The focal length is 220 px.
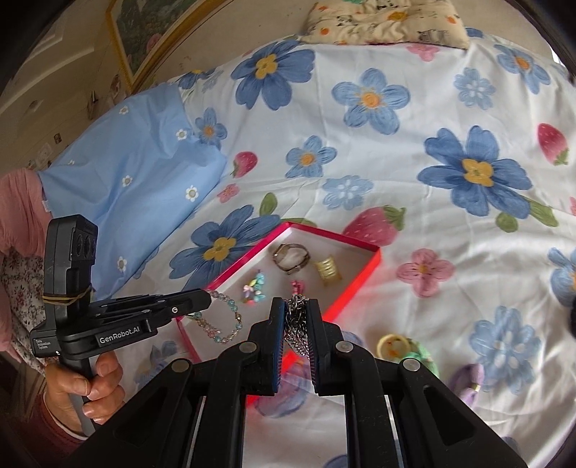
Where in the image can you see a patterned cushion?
(389, 21)

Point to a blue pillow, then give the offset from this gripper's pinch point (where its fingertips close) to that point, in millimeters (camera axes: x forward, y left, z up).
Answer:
(143,162), offset (519, 556, 351)

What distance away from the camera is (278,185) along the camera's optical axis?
552 mm

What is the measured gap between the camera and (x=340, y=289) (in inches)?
11.56

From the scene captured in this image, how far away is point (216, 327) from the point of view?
317mm

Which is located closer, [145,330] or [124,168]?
[145,330]

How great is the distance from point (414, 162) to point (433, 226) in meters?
0.201

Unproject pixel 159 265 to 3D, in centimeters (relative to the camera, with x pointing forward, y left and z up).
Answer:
(51.2, 35.3, -5.0)

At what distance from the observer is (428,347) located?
0.605 ft

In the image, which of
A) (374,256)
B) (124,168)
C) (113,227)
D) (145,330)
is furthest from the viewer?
(124,168)

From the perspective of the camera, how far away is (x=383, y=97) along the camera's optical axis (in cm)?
38.9

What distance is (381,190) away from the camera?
16.28 inches

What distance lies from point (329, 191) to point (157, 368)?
468 mm

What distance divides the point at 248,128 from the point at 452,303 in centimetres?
66.3

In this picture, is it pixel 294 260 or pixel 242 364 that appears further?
pixel 294 260

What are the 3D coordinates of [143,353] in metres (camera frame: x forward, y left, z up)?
(0.314, 0.283, -0.204)

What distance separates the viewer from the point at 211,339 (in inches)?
11.74

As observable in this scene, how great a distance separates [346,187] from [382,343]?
338mm

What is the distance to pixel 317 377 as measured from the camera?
6.9cm
